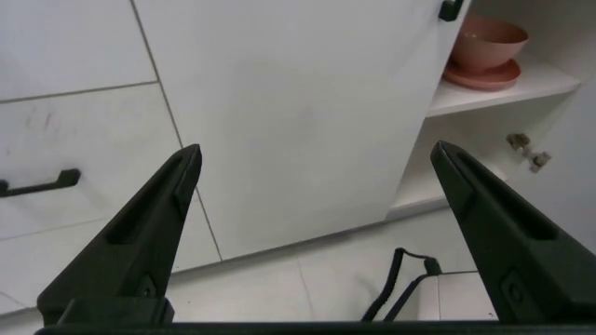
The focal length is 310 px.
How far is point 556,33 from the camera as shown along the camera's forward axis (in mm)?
610

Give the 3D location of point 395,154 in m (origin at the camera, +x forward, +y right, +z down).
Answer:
(0.542, 0.173, -0.036)

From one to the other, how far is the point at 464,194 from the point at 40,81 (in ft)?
1.203

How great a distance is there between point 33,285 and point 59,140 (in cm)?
32.9

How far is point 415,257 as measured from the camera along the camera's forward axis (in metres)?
0.751

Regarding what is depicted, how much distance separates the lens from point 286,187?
20.01 inches

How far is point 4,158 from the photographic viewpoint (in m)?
0.331

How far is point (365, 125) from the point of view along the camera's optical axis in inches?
18.27

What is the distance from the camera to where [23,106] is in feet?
0.978

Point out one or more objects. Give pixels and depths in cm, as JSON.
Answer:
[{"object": "closed white cabinet door", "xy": [298, 112], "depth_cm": 40.5}]

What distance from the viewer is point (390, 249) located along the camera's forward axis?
0.762 m

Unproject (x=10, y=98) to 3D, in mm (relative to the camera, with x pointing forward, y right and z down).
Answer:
(290, -278, -75)

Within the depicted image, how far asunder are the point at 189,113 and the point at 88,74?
0.336 ft

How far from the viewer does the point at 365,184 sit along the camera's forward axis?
579 mm

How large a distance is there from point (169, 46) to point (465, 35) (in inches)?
20.15

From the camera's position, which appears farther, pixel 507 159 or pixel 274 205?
pixel 507 159

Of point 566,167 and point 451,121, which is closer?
point 566,167

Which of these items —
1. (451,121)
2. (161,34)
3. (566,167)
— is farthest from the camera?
(451,121)
